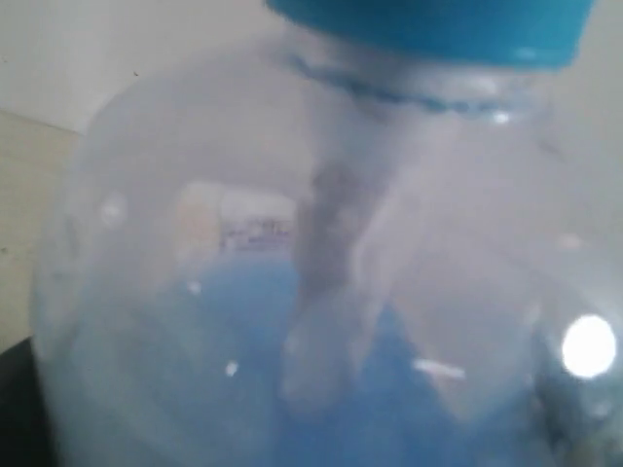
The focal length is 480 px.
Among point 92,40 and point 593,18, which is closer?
point 593,18

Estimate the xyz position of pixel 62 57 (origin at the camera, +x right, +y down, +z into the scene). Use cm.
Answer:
(-19.8, -12.4, 38.8)

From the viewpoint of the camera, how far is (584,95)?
30.7 cm

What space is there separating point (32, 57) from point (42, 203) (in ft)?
0.469

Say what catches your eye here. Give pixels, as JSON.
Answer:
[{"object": "bottle", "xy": [293, 293]}]

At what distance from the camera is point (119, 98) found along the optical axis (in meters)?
0.395

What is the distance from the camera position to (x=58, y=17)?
1.212 ft

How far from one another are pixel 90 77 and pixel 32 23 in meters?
0.056

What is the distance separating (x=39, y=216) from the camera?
1.049ft

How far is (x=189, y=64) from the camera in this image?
0.365 meters

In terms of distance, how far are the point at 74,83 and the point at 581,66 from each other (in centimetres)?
37.5

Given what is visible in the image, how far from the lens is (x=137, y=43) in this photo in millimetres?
365

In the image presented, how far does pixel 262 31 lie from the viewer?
350mm

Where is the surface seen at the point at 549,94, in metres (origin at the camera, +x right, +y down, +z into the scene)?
(0.157, -0.077, 0.317)

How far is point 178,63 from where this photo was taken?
1.202ft

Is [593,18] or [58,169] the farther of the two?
[58,169]

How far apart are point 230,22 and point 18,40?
7.14 inches
